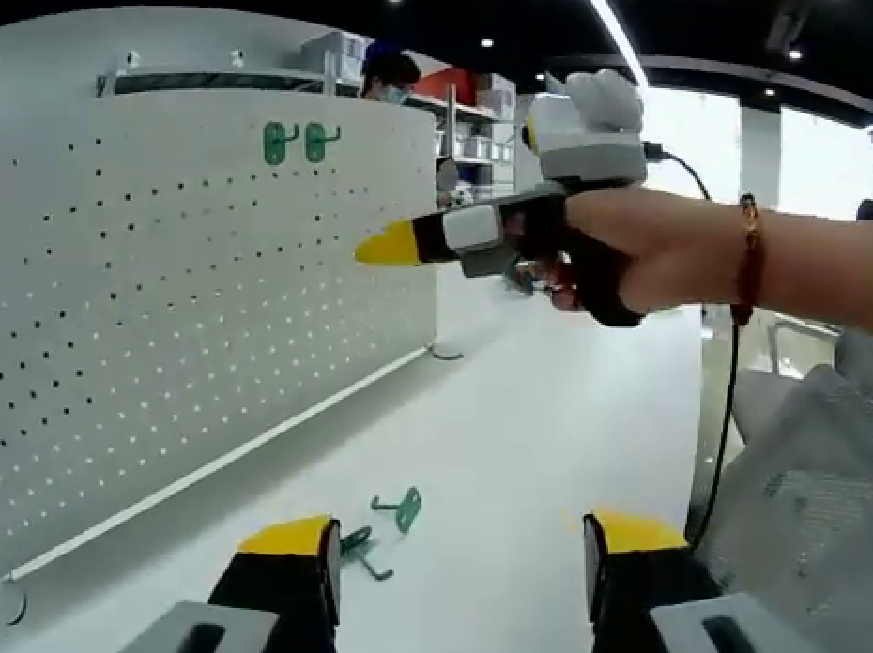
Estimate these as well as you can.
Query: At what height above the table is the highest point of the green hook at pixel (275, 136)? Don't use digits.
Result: Thirty-three centimetres
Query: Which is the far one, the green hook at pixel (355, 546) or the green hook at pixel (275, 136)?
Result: The green hook at pixel (275, 136)
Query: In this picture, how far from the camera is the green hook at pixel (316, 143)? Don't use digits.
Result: Thirty-seven centimetres
